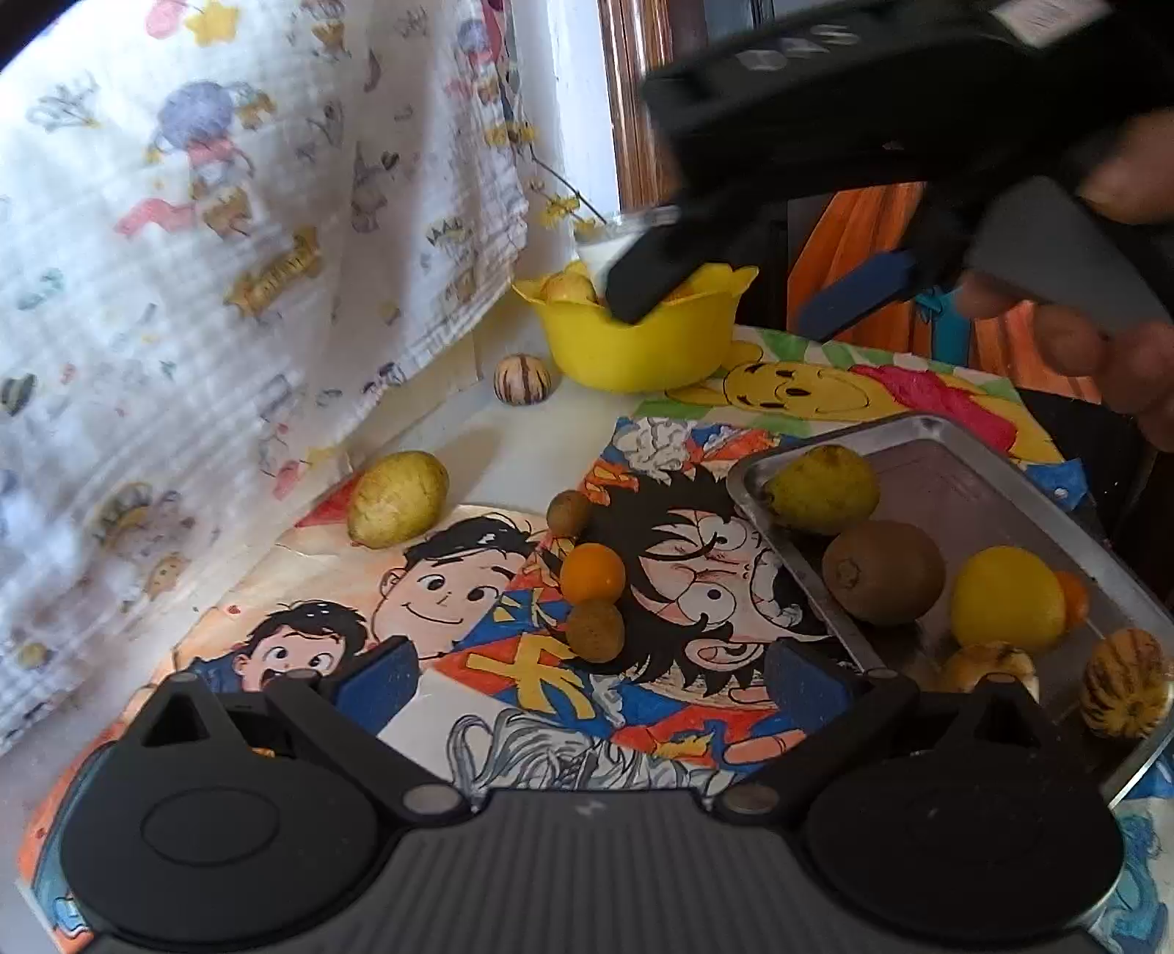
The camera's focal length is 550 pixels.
Would the brown kiwi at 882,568 be on the right or left hand side of a person looking over the camera's shoulder?
A. left
B. right
Answer: B
Does the brown kiwi fall inside the right half of the frame?
A. no
B. yes
Answer: B
In the camera image, which way should you move to go from the yellow lemon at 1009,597 toward the small orange fruit at 593,568, left or right?
A. left
B. right
Answer: A
To spot the yellow lemon near the beginning of an edge-to-edge sweep of the photo, should the sweep begin at the left or right edge?
A. right
B. left
Answer: A
